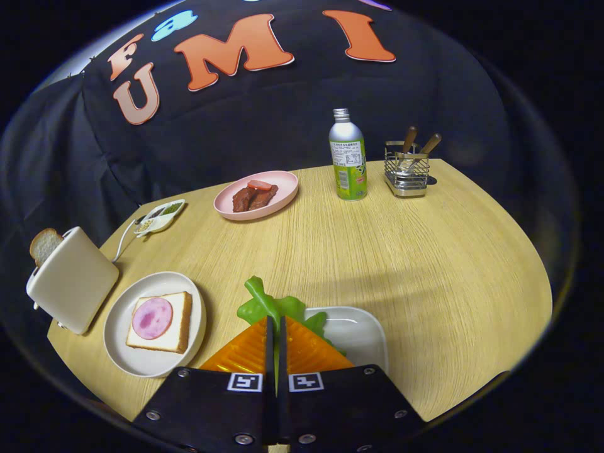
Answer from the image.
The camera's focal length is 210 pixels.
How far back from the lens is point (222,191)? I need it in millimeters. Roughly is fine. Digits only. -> 494
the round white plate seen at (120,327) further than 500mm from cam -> no
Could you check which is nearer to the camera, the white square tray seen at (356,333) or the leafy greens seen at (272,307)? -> leafy greens
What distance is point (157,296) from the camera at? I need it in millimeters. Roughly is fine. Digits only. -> 223
